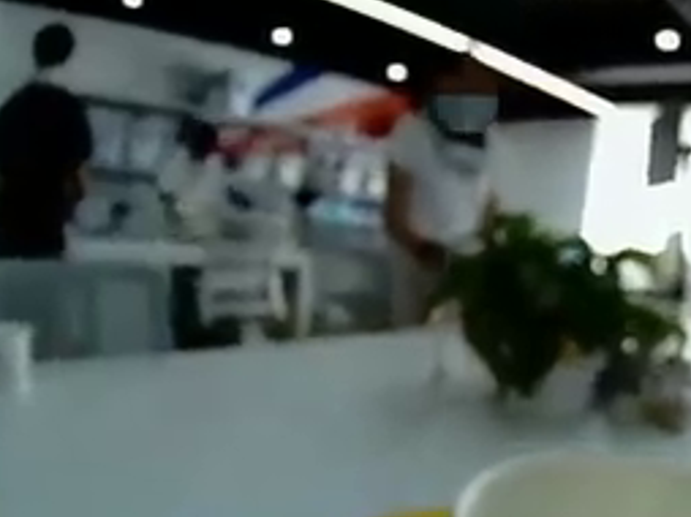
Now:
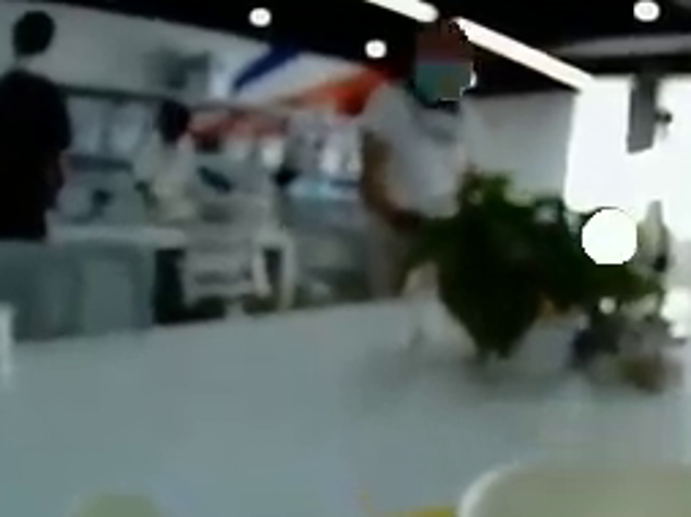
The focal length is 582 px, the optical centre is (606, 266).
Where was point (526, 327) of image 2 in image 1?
[548, 367]
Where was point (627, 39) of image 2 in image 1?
[647, 68]
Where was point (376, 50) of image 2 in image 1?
[398, 73]
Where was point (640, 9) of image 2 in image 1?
[661, 38]
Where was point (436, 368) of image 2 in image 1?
[458, 406]
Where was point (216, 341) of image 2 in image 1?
[235, 368]
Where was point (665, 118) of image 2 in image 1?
[686, 151]
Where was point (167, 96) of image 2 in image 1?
[187, 111]
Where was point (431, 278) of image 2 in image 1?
[453, 314]
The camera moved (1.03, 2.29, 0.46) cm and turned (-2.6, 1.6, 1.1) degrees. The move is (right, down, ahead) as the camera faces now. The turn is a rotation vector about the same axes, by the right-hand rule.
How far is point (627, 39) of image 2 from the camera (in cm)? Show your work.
Same point in image 1: (647, 68)
Lens distortion: too large to triangulate
Estimated depth ≈ 491.8 cm
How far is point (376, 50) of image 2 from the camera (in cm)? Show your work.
Same point in image 1: (398, 73)
Lens distortion: too large to triangulate
Estimated depth ≈ 536.4 cm
